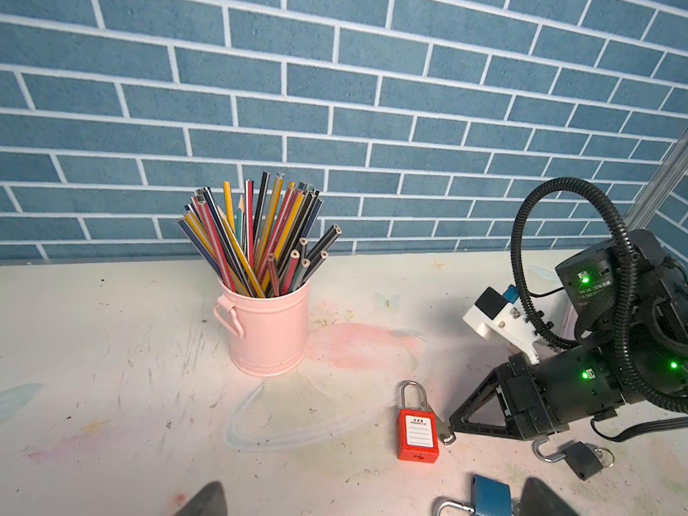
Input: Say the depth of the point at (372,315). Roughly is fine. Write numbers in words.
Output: four hundred eighty-six millimetres
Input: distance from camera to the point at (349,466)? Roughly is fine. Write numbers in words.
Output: three hundred nineteen millimetres
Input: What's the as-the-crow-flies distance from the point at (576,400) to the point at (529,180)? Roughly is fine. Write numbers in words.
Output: four hundred sixty-six millimetres
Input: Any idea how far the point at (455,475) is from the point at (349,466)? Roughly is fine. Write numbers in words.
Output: one hundred eleven millimetres
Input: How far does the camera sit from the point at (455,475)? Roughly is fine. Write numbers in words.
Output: three hundred nineteen millimetres
